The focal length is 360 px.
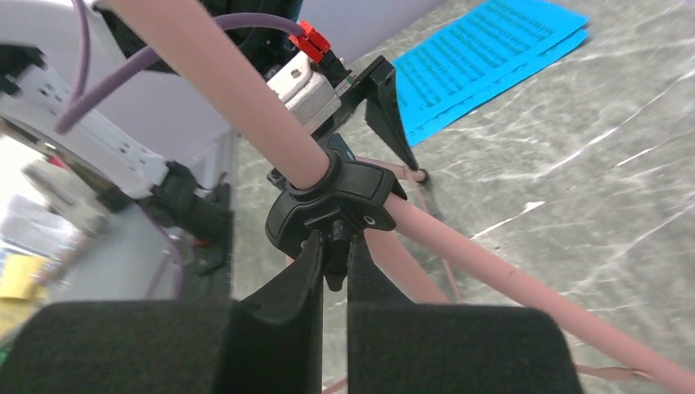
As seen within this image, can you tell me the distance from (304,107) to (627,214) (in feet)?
1.025

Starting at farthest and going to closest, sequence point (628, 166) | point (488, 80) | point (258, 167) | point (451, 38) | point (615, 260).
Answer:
point (258, 167)
point (451, 38)
point (488, 80)
point (628, 166)
point (615, 260)

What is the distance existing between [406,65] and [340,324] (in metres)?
0.665

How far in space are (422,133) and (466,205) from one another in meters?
0.150

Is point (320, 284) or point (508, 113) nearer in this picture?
point (320, 284)

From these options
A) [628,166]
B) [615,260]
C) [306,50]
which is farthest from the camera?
[628,166]

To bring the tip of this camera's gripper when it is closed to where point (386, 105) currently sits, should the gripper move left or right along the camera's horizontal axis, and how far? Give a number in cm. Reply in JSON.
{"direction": "right", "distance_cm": 3.4}

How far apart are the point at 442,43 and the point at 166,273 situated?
2.126 feet

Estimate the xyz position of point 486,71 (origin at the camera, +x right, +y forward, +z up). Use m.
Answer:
(0.198, 0.528, 0.185)

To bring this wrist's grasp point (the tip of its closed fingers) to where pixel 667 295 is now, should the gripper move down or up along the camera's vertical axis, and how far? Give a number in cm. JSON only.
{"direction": "down", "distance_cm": 6.1}

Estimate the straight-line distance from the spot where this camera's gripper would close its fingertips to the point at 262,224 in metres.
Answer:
0.467

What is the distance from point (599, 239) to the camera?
327 mm

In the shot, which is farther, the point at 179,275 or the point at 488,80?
the point at 179,275

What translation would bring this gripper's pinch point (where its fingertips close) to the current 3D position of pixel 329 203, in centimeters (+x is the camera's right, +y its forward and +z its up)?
(-0.5, 0.3, 1.5)

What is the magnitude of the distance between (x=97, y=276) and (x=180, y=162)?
0.315 m

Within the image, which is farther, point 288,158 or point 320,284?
point 288,158

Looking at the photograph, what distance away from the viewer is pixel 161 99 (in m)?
0.769

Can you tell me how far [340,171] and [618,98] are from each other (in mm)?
403

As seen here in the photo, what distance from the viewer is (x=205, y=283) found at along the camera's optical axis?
1.879 ft

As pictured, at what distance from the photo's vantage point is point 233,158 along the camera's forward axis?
2.546 feet

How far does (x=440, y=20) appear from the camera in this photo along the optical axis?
2.218 feet

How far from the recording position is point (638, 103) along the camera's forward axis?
15.07 inches

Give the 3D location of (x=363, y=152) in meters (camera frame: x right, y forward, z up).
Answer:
(0.015, 0.568, 0.069)

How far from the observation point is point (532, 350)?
0.031m

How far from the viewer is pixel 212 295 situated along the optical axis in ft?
1.807

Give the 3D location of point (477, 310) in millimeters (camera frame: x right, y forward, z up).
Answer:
(12, 34, -11)

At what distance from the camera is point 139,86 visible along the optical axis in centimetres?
74.0
